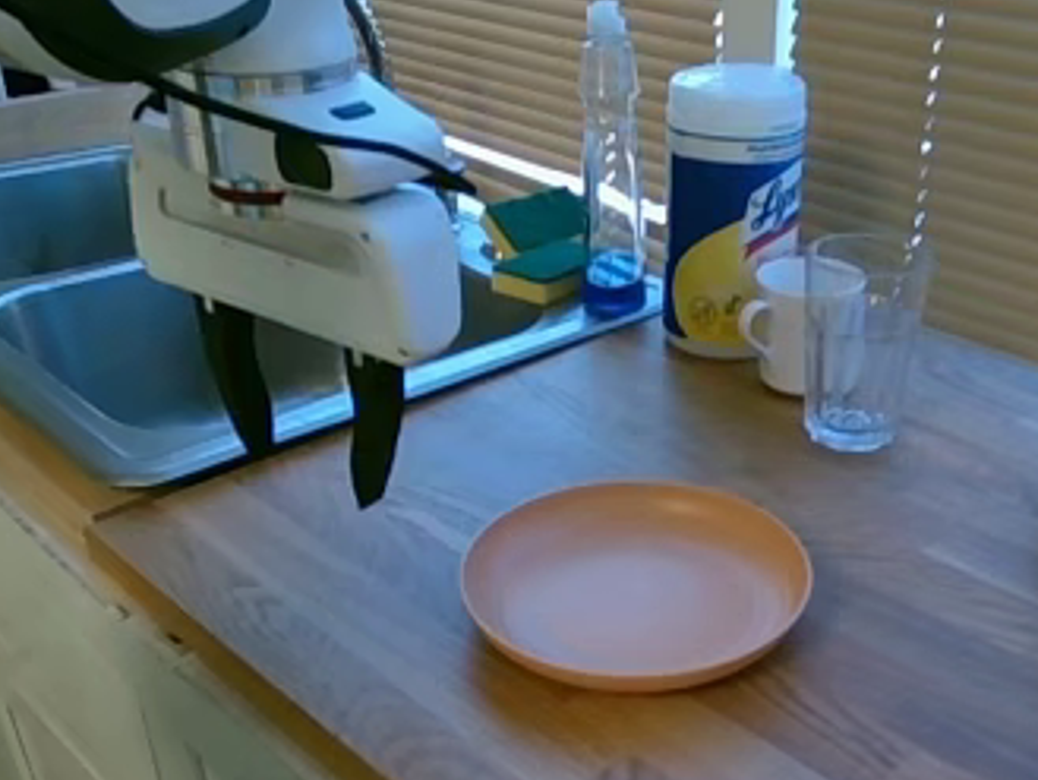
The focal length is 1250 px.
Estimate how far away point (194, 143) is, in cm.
55.2
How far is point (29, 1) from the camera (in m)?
0.43
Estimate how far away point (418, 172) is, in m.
0.55
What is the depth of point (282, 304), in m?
0.60
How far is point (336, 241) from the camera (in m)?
0.57
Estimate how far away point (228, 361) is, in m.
0.66
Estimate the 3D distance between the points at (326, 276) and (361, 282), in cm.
2.3
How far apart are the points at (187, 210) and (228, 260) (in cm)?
3.5
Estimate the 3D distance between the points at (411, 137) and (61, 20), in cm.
14.9
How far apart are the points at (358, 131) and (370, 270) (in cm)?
6.0
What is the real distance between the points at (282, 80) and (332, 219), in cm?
6.0
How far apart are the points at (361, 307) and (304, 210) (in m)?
0.05
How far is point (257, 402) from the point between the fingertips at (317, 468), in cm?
5.0
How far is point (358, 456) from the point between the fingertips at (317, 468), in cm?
5.5
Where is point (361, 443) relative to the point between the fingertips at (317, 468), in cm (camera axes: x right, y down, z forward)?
3.5, -1.0, -5.1
